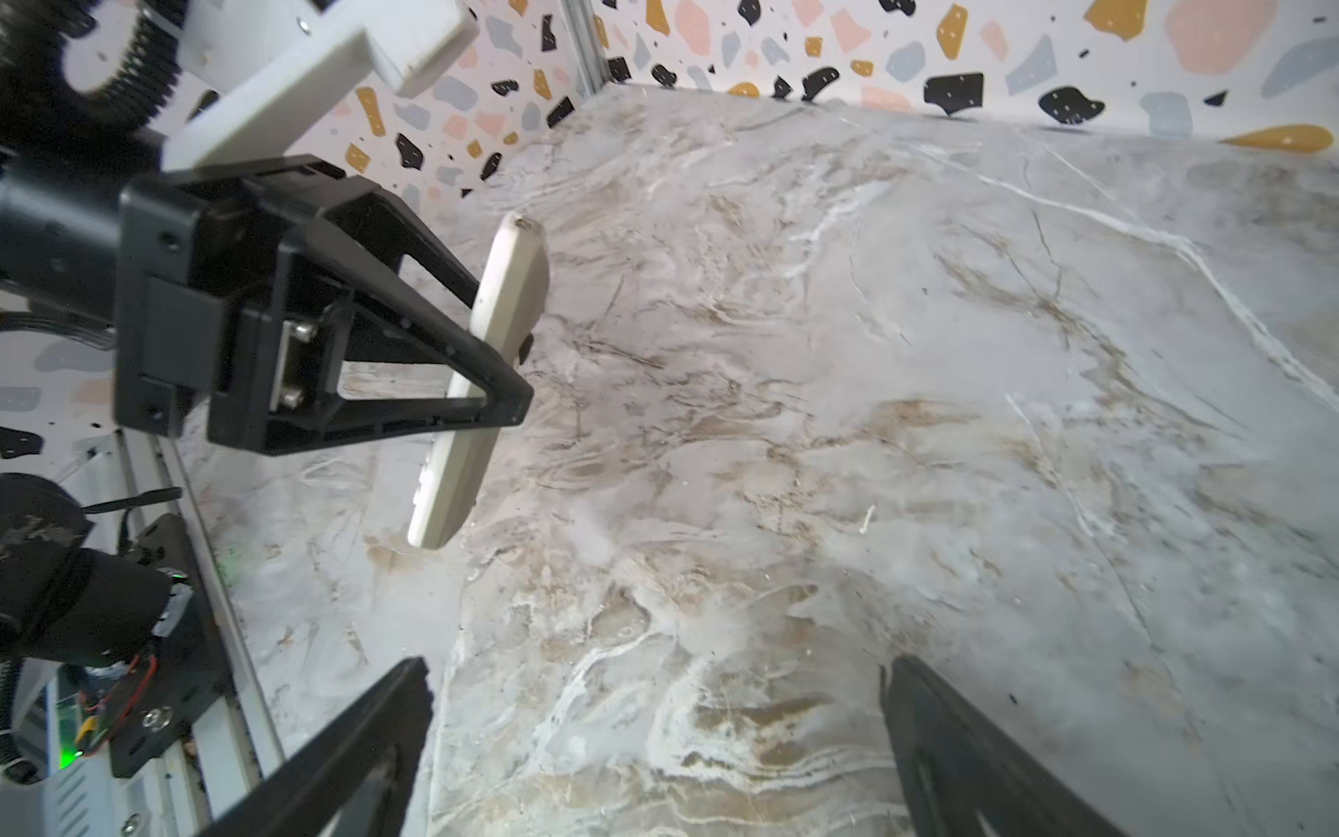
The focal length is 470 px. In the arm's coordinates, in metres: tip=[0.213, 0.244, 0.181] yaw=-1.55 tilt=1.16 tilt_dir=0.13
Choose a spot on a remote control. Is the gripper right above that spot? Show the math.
Remote control: pixel (508, 283)
Going straight down, the gripper lands at: (746, 761)
Gap right in the picture ≈ -0.044 m
Gap up in the picture ≈ 0.109 m
Picture right, in the arm's axes = (cos(yaw), sin(yaw)) = (cos(-1.55), sin(-1.55)) = (0.021, -1.000)
Picture up, in the arm's axes = (-sin(yaw), cos(yaw)) = (1.000, 0.021)
Move = gap right × picture right + gap up × picture up = -0.044 × (0.021, -1.000) + 0.109 × (1.000, 0.021) = (0.108, 0.046) m
Goal = tip + move = (0.213, 0.244) + (0.108, 0.046) = (0.321, 0.290) m
Distance to move = √(0.108² + 0.046²) = 0.117 m
Lined up (within 0.02 m)? 0.117 ≥ 0.02, so no
